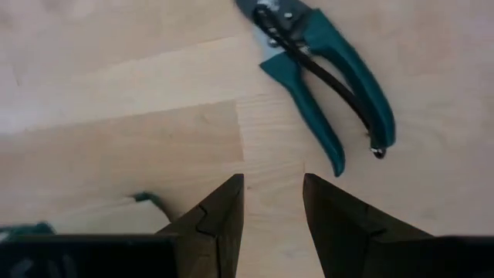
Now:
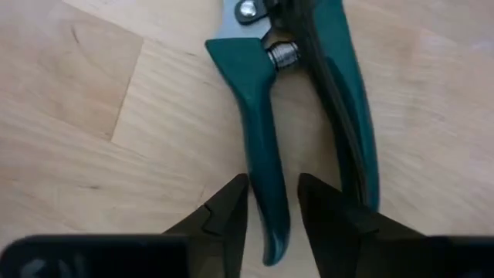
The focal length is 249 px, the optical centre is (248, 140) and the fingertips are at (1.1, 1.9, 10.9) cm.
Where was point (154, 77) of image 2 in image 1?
[249, 116]
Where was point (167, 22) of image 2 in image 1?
[241, 86]
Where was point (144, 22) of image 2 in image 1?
[231, 92]
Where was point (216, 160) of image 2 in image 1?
[302, 141]
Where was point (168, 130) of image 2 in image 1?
[269, 138]
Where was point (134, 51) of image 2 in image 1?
[233, 108]
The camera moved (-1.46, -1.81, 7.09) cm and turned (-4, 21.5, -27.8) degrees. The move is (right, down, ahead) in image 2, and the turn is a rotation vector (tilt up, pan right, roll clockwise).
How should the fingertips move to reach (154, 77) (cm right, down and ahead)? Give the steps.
Match in image 1: (249, 116)
Lens distortion: small
With the camera's turn undone = (249, 116) rotated by (4, -21.5, 27.8) degrees = (171, 77)
Shift in x = 171 - 154 = 17 px
Pixels from centre = 171 - 248 = -77 px
Depth = (focal length * move right - pixels from centre * move ahead) / shift = (249 * (-1.46) - (-77) * 7.09) / 17 = (-363.54 - (-545.93)) / 17 = 182.39 / 17 = 10.7 cm
Right of the camera = (x - centre x) * depth / focal length = (154 - 248) * 10.7 / 249 = -4.0 cm
Down from the camera = (y - centre y) * depth / focal length = (77 - 140) * 10.7 / 249 = -2.7 cm
From the fingertips = (right, down, depth) - fingertips = (-4.0, -2.7, 10.7) - (1.1, 1.9, 10.9) = (-5.1, -4.6, -0.2) cm
Would the fingertips close on that exact spot? no
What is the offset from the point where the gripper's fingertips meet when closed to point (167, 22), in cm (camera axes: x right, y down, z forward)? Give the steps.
Match in image 1: (241, 86)
Lens distortion: small
With the camera's turn undone = (241, 86) rotated by (4, -21.5, 27.8) degrees = (179, 44)
Shift in y = 44 - 22 = 22 px
Pixels from centre = 44 - 140 = -96 px
Depth = (focal length * move down - pixels from centre * move ahead) / shift = (249 * (-1.81) - (-96) * 7.09) / 22 = (-450.69 - (-680.64)) / 22 = 229.95 / 22 = 10.5 cm
Right of the camera = (x - centre x) * depth / focal length = (167 - 248) * 10.5 / 249 = -3.4 cm
Down from the camera = (y - centre y) * depth / focal length = (22 - 140) * 10.5 / 249 = -5.0 cm
From the fingertips = (right, down, depth) - fingertips = (-3.4, -5.0, 10.5) - (1.1, 1.9, 10.9) = (-4.5, -6.9, -0.4) cm
Would the fingertips close on that exact spot? no
